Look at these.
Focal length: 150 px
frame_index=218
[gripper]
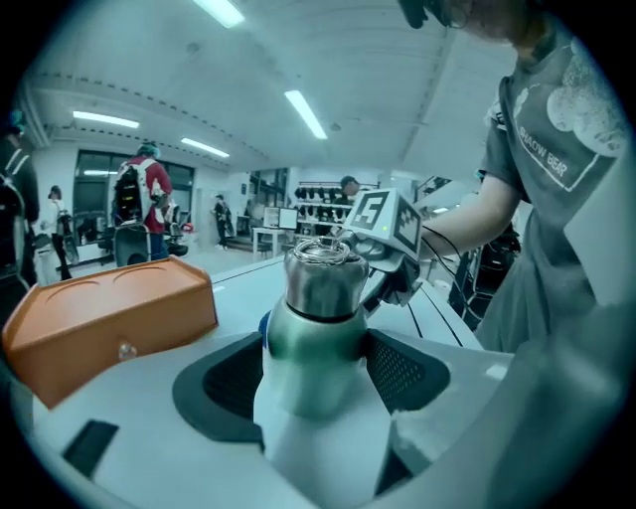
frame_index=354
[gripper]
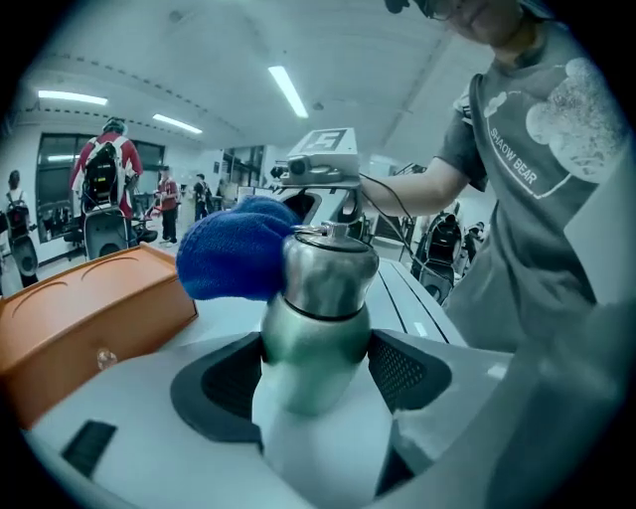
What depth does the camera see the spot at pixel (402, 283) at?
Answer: Roughly 0.38 m
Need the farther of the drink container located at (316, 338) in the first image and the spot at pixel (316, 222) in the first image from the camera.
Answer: The spot at pixel (316, 222) in the first image
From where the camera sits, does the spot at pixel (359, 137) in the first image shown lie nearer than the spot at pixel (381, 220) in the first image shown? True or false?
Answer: False
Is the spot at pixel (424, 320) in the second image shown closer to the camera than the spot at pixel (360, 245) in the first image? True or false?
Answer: False
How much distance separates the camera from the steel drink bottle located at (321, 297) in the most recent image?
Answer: Roughly 0.06 m
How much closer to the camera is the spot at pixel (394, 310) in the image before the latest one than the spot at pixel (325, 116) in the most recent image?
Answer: 2.07 m
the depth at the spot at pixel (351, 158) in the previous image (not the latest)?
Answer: Roughly 3.50 m
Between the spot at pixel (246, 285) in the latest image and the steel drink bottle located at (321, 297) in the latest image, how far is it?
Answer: Roughly 0.05 m
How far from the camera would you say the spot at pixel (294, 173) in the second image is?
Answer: Roughly 0.16 m
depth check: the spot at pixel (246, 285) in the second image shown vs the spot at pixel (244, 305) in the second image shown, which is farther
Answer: The spot at pixel (244, 305) in the second image shown
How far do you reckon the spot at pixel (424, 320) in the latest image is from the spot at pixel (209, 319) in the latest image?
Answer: Roughly 0.36 m
